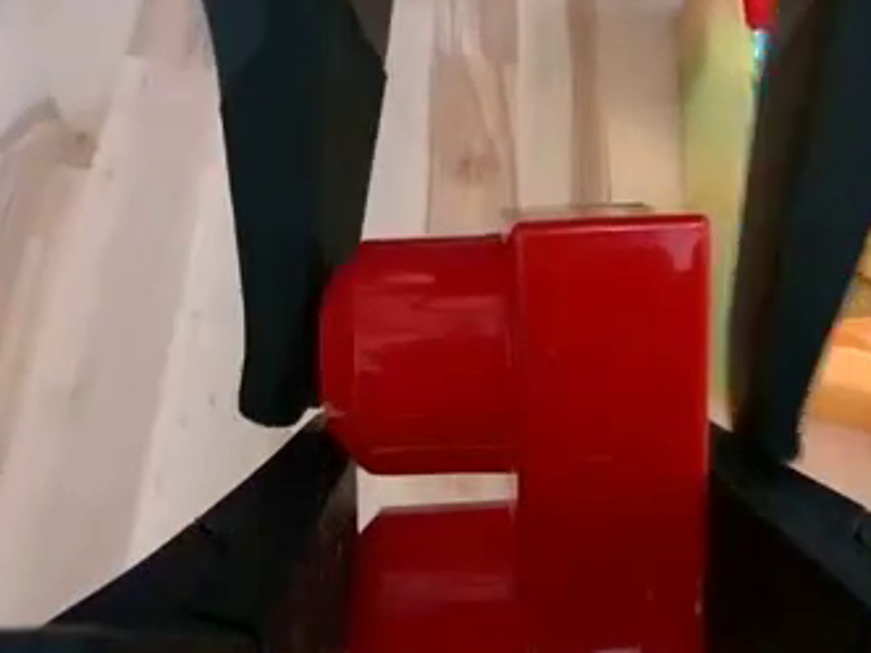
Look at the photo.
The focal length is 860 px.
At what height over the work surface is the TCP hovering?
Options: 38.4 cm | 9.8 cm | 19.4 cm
19.4 cm
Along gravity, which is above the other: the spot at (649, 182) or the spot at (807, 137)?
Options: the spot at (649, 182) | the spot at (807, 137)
the spot at (807, 137)
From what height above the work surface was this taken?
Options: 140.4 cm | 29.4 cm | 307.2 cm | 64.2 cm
29.4 cm
